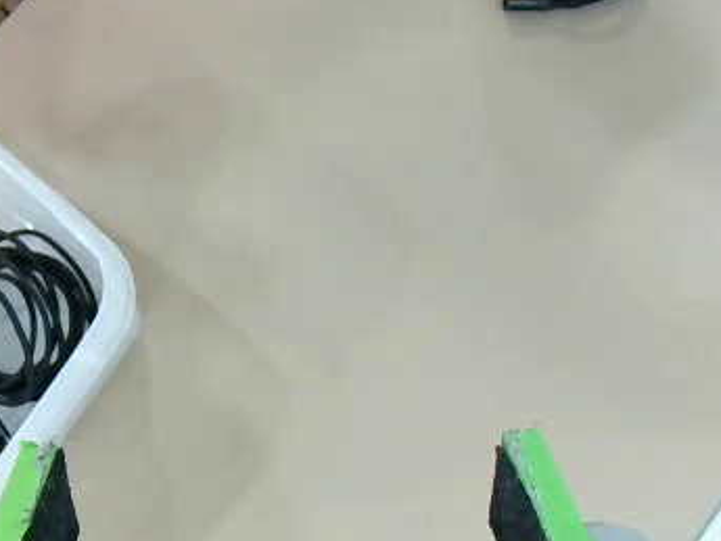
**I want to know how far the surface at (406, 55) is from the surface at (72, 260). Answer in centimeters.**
25.7 cm

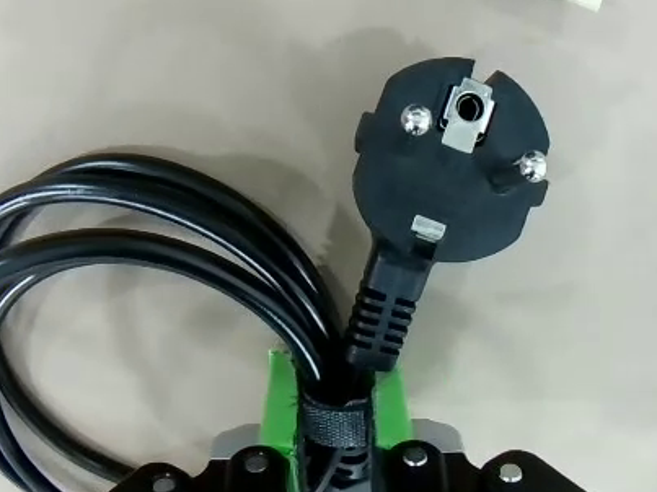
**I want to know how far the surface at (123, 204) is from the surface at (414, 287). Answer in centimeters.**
6.8 cm

